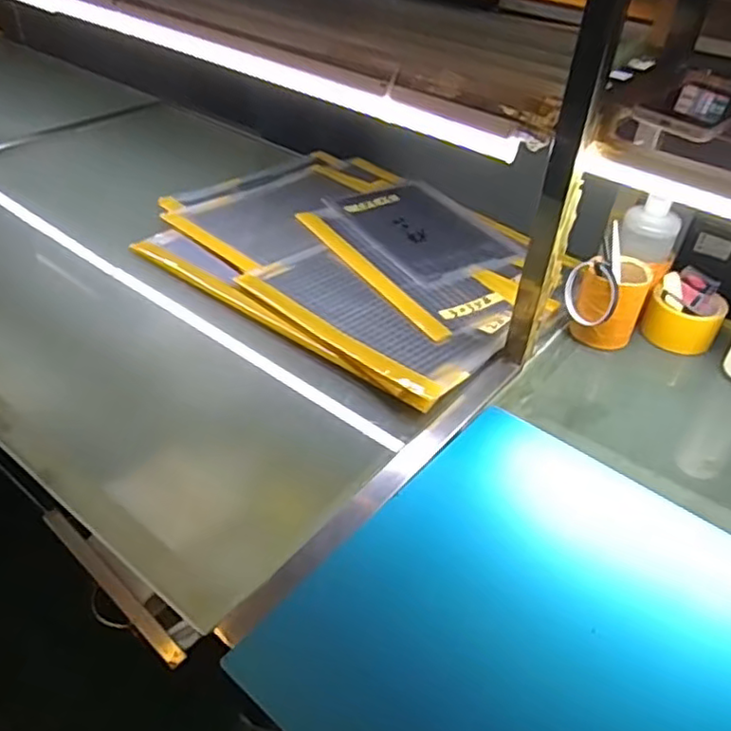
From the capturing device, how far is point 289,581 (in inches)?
22.33

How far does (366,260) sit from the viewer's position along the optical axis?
3.157 feet

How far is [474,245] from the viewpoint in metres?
1.013

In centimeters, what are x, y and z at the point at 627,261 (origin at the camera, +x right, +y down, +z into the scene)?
(34.5, -13.8, 82.8)

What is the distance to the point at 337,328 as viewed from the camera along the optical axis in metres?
0.822

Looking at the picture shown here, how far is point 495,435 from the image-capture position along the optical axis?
1064 millimetres

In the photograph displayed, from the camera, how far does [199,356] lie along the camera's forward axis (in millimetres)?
922

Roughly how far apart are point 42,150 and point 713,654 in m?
1.520

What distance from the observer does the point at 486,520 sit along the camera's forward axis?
102.1 cm

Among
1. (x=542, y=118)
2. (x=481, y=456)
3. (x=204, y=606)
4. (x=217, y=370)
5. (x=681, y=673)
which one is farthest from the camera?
(x=481, y=456)

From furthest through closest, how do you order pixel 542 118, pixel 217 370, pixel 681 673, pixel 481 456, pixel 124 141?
1. pixel 124 141
2. pixel 481 456
3. pixel 217 370
4. pixel 681 673
5. pixel 542 118

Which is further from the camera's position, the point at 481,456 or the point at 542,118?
the point at 481,456

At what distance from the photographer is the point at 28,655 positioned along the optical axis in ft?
3.279

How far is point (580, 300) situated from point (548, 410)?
0.558ft

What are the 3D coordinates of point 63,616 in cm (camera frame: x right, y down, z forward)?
(-49.4, 41.1, 103.3)

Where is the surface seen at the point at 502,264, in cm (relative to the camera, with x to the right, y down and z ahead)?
(20.9, -15.4, 96.4)

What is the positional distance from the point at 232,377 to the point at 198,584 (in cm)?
35.1

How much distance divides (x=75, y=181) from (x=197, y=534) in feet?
3.590

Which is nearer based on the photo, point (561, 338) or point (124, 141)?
point (561, 338)

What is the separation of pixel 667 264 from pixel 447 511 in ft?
1.653

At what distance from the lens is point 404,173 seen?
1.242 meters

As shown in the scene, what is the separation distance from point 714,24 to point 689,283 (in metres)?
1.232

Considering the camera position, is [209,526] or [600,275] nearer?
[209,526]
